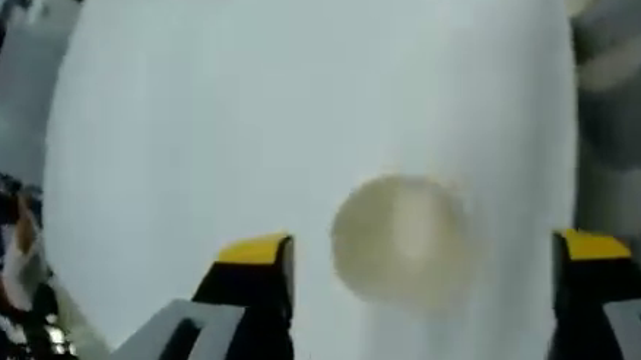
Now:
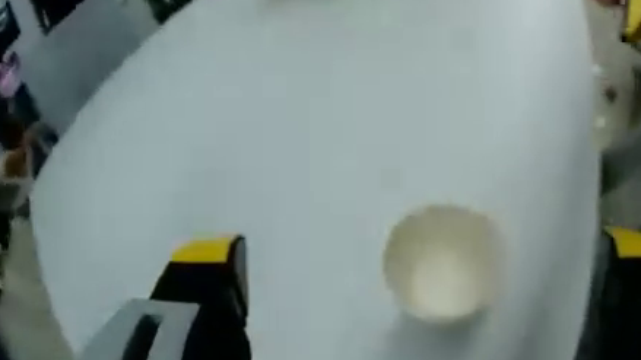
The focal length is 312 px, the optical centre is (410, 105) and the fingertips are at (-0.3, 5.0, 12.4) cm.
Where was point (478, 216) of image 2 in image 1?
[434, 187]
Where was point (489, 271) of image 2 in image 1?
[457, 248]
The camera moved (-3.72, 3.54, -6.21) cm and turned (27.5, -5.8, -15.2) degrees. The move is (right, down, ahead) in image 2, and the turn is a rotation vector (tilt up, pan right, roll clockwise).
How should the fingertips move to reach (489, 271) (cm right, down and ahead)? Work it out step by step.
Same point in image 1: (457, 248)
Lens distortion: significant, but it mostly cancels in the depth
Without the rotation = (457, 248) rotated by (-27.5, 5.8, 15.2) degrees = (435, 530)
Disparity in y = 530 - 271 = 259 px
Pixels from centre = 530 - 105 = 425 px
Depth = (focal length * move down - pixels from centre * move ahead) / disparity = (312 * 3.54 - 425 * (-6.21)) / 259 = (1104.48 - (-2639.25)) / 259 = 3743.73 / 259 = 14.5 cm
Right of the camera: about 4.2 cm
Down from the camera: about 8.9 cm
From the fingertips = (right, down, depth) - fingertips = (4.2, 8.9, 14.5) - (-0.3, 5.0, 12.4) = (4.5, 3.9, 2.1) cm
Between the fingers? no
